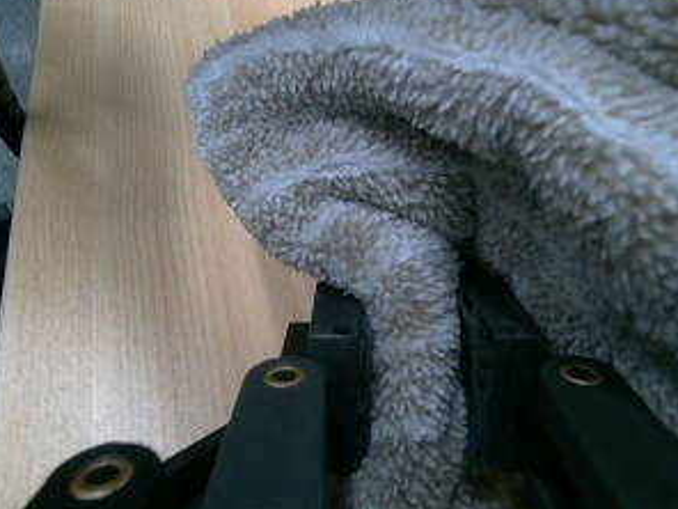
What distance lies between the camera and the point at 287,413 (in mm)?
61

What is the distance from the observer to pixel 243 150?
0.084 m

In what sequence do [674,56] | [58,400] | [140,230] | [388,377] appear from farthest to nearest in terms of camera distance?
1. [140,230]
2. [58,400]
3. [388,377]
4. [674,56]

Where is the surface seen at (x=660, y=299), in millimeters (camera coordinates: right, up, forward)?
(41, -6, 61)

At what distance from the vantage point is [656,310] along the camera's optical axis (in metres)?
0.063

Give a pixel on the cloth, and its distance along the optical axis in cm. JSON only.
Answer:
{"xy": [589, 157], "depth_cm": 6.0}

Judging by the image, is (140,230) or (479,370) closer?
(479,370)

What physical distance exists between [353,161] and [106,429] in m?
0.093

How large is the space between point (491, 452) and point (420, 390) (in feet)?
0.046

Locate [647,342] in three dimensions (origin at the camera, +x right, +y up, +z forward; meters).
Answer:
(0.044, -0.013, 0.069)

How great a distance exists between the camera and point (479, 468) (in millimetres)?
78

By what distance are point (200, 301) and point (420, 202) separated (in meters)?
0.090

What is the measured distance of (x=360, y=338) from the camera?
7.5 cm

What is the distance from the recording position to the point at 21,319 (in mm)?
136

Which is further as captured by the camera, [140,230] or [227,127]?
[140,230]

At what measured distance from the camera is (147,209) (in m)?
0.166

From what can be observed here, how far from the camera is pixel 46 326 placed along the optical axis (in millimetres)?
136
